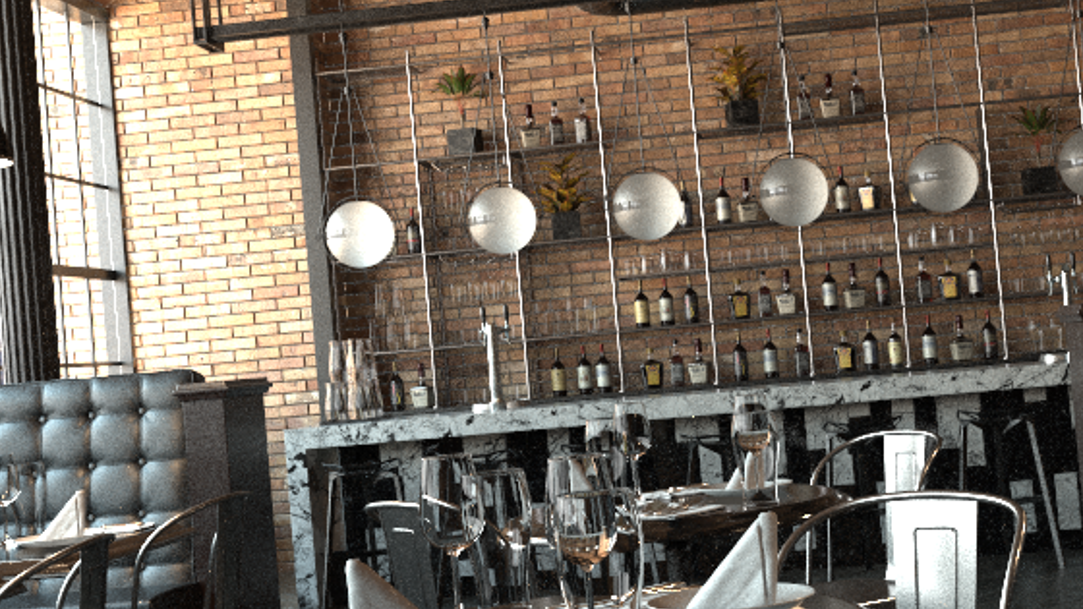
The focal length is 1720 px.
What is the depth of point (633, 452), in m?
4.183
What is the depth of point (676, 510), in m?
3.837
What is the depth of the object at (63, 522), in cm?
453.2
